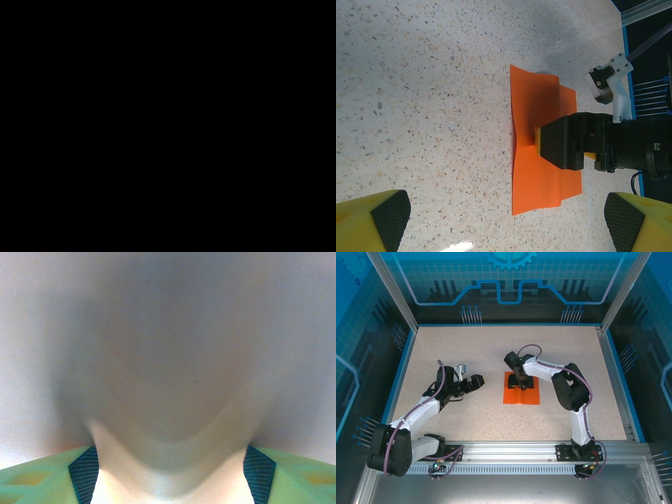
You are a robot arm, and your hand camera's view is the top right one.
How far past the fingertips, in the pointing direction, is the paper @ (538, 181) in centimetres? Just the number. 15.0
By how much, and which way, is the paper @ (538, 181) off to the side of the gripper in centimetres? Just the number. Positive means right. 4.4
